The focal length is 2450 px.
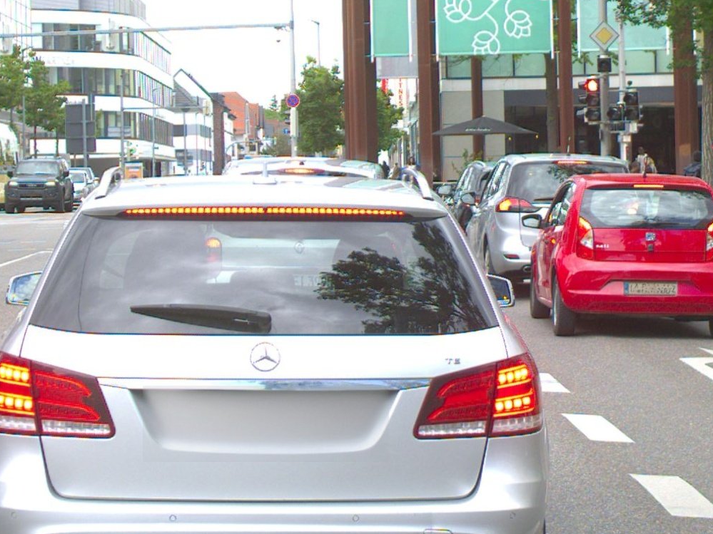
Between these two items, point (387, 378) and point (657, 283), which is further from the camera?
point (657, 283)

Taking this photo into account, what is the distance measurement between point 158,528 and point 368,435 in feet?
2.13

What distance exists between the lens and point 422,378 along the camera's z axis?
709 cm

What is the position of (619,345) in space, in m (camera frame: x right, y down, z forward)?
(2.22, 0.66, 20.70)

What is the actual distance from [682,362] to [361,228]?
12053mm

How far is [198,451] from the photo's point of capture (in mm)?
7040

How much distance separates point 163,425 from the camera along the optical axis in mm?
7029

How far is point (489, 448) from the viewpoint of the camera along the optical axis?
289 inches

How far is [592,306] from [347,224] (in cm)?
1426

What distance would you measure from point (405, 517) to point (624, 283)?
14.6m

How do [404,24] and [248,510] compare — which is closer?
[248,510]

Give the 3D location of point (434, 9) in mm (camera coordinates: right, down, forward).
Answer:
(2414, -7956, 75808)

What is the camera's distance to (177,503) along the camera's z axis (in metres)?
7.03

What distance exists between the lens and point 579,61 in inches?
2990

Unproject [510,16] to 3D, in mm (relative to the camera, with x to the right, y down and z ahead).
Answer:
(4795, -7725, 75753)

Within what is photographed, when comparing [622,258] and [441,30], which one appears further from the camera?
[441,30]

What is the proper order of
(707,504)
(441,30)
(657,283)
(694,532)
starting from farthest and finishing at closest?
(441,30), (657,283), (707,504), (694,532)

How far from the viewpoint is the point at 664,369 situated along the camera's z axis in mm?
18397

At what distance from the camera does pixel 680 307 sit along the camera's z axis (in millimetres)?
21462

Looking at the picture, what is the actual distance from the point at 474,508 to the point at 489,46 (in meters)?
69.2

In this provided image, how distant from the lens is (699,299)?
70.4ft

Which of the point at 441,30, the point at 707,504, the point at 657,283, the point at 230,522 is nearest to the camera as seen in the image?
the point at 230,522

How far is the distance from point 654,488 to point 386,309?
15.8 feet
